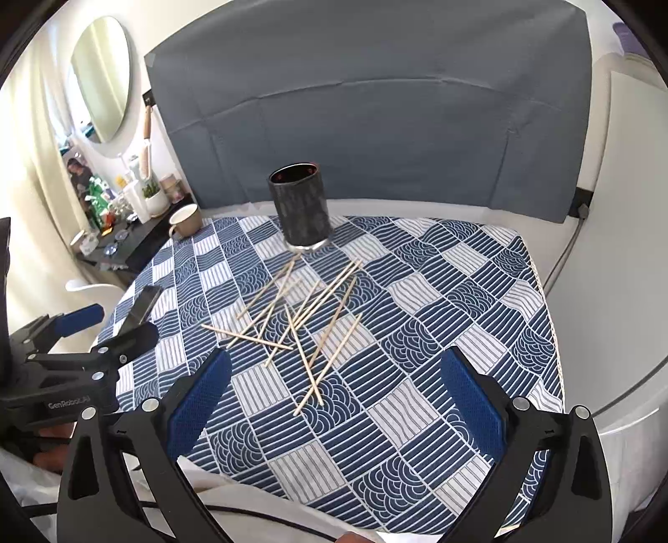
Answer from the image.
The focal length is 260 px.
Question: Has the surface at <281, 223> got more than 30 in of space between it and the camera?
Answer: no

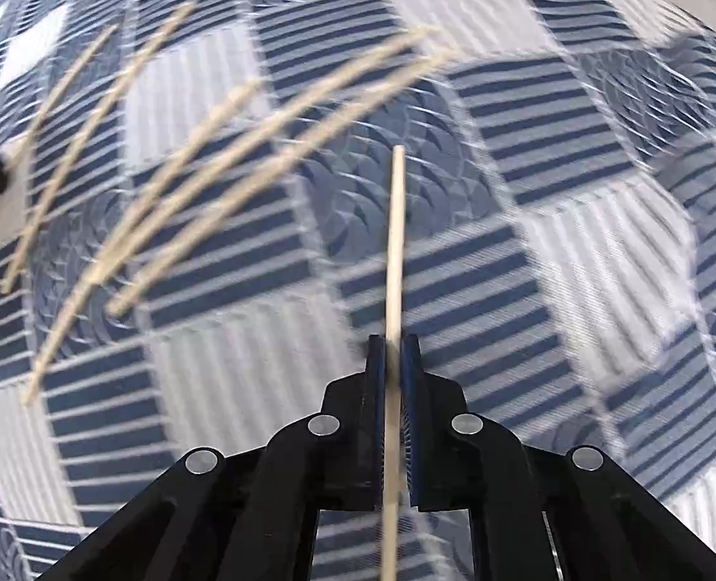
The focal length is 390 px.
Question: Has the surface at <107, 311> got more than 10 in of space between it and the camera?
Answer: no

